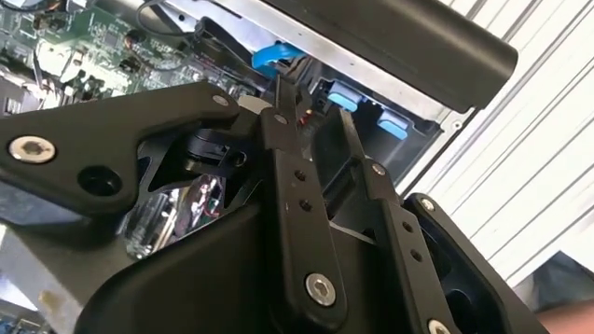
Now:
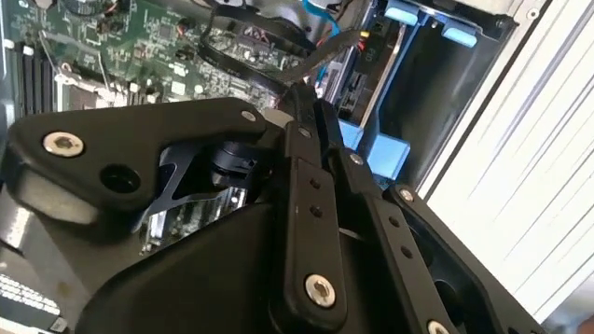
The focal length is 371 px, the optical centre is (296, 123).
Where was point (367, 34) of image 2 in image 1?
[310, 112]
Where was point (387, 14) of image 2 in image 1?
[330, 97]
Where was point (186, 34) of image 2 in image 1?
[134, 46]
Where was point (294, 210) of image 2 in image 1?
on the gripper
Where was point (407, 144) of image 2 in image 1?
hidden
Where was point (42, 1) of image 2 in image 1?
out of view
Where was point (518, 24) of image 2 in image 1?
[443, 131]
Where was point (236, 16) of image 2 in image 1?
[188, 39]
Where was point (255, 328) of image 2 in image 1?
on the gripper
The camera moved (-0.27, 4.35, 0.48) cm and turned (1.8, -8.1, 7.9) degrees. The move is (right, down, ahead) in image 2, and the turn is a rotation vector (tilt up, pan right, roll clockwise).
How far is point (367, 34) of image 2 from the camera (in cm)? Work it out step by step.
In image 1: (310, 112)
Lens distortion: small
Without the rotation = (310, 112) rotated by (-1.8, 8.1, -7.9) degrees = (362, 118)
Parallax in y = 118 − 34 = 84 px
Pixels from centre = 118 − 123 = -5 px
Depth = (focal length × move down − pixels from centre × move ahead) ÷ parallax = (371 × 4.35 − (-5) × 0.48) ÷ 84 = (1613.85 − (-2.4)) ÷ 84 = 1616.25 ÷ 84 = 19.2 cm
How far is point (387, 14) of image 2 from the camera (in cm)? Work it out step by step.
In image 1: (330, 97)
Lens distortion: small
Without the rotation = (330, 97) rotated by (-1.8, 8.1, -7.9) degrees = (380, 100)
Parallax in y = 100 − 14 = 86 px
Pixels from centre = 100 − 123 = -23 px
Depth = (focal length × move down − pixels from centre × move ahead) ÷ parallax = (371 × 4.35 − (-23) × 0.48) ÷ 86 = (1613.85 − (-11.04)) ÷ 86 = 1624.89 ÷ 86 = 18.9 cm
